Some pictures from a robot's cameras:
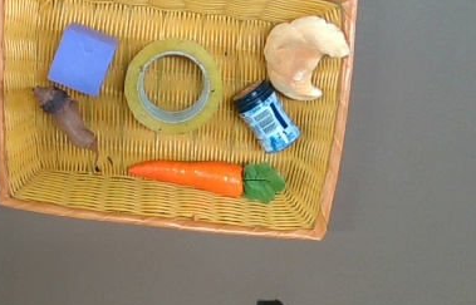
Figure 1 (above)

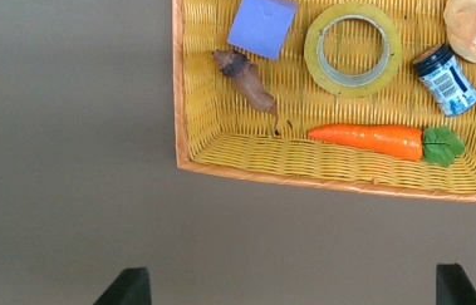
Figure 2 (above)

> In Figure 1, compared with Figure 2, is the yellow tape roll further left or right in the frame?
left
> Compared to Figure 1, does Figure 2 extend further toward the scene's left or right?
left
